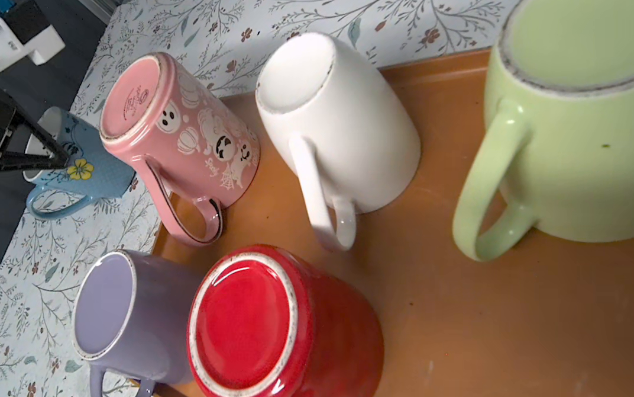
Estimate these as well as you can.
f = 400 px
Is the spot at (407, 149) less than 130mm from the camera? True or false?
False.
Is the spot at (492, 320) more in the foreground than the spot at (443, 194)? True or false?
True.
How far away from the viewer does the spot at (350, 192) sit?
Approx. 259mm.
What is the distance between the camera and the spot at (375, 166)?
Approx. 254mm.
Depth to the spot at (105, 261), please.
Approx. 273mm.
Guess how far the spot at (368, 221) is from the lens.
Approx. 287mm.
